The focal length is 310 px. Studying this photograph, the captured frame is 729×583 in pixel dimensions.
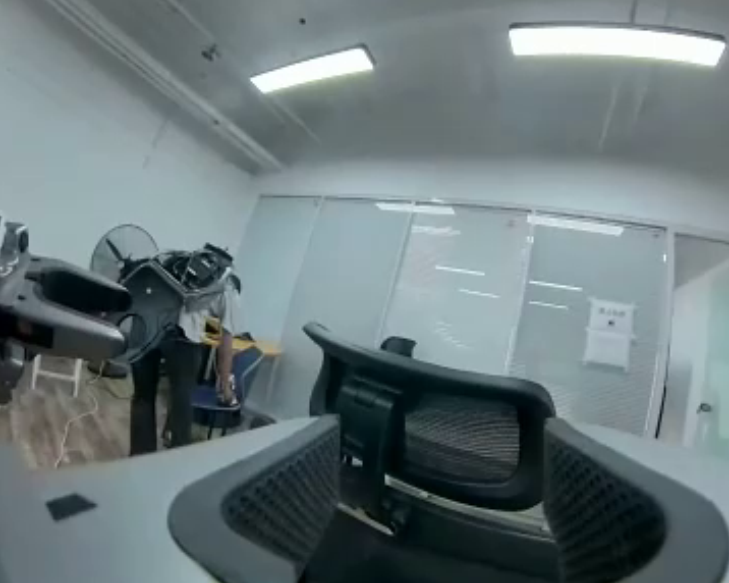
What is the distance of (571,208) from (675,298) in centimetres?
99.8

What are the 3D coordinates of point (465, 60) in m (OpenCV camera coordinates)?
(0.725, -1.883, 2.048)

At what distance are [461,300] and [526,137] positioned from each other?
150.5cm

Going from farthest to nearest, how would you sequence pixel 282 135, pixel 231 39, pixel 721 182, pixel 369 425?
pixel 282 135
pixel 231 39
pixel 721 182
pixel 369 425

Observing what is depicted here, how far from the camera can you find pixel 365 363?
296 millimetres

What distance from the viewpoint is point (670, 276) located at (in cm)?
145.6

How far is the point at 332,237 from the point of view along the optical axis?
2845 millimetres

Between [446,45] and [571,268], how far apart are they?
199.7cm

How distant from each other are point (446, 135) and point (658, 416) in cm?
280.2

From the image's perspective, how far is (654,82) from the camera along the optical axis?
1.302m

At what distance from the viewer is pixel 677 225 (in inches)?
57.67

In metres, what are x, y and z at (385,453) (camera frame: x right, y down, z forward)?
(0.015, 0.151, 0.272)

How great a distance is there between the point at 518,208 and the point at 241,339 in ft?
7.982

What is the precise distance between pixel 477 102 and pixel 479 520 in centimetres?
304.7

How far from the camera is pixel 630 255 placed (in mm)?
1631

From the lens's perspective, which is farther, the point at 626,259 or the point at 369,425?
the point at 626,259

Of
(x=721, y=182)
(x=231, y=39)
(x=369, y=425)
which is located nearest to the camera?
(x=369, y=425)

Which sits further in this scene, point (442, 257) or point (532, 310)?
point (442, 257)

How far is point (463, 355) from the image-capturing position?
2.078 metres

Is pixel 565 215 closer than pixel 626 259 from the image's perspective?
No

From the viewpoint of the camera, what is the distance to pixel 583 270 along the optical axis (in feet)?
5.861

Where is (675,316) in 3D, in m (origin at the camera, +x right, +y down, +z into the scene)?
(2.031, 0.192, 1.409)

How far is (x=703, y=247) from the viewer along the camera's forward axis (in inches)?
53.23
